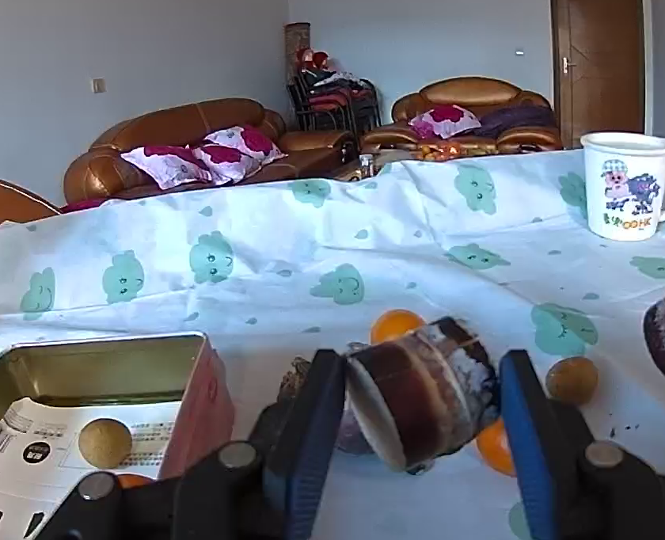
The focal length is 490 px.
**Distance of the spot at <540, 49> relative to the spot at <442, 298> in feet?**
approximately 14.0 feet

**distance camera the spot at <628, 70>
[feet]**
approximately 11.4 feet

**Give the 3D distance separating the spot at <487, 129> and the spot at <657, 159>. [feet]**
approximately 10.7 feet

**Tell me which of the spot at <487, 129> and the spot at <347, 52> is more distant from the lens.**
the spot at <347, 52>

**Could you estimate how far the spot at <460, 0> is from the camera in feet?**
approximately 12.5 feet

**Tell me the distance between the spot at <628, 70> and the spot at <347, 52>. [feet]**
approximately 8.8 feet

